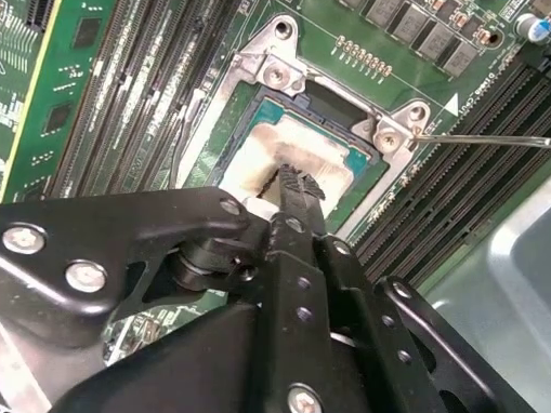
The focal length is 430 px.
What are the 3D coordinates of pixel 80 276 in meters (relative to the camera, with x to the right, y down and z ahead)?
(-0.031, 0.011, 0.067)

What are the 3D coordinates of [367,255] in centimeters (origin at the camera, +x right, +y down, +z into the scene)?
(4.0, 2.2, 18.9)

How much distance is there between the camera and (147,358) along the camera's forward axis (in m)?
0.06

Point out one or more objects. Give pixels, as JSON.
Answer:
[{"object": "thin locking lever", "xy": [523, 138]}]

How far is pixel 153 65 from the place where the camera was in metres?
0.14

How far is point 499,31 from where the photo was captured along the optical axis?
0.14 meters

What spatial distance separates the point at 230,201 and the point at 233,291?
0.02m

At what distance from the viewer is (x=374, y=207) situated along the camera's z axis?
177 mm

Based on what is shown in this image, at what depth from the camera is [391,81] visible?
0.15 metres

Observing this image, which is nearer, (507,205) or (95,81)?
(95,81)

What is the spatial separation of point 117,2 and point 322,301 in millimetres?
109

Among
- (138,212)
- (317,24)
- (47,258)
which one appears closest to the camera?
(47,258)

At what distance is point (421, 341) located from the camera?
0.11 meters

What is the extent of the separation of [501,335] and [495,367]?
1.2 centimetres

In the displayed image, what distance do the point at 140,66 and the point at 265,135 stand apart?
4.8 cm

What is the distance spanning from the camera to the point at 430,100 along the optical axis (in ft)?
0.51

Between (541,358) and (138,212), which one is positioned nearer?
(138,212)

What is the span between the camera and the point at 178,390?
60 mm
